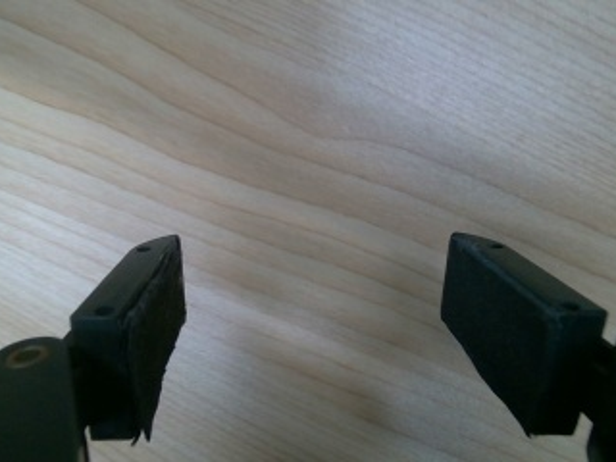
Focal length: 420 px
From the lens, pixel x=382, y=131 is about 4.7 in away.
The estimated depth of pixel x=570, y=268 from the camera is 4.8 in.
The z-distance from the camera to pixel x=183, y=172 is 4.8 in.
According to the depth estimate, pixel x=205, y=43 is 4.7 in from the camera.
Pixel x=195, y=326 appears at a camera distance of 4.8 in.
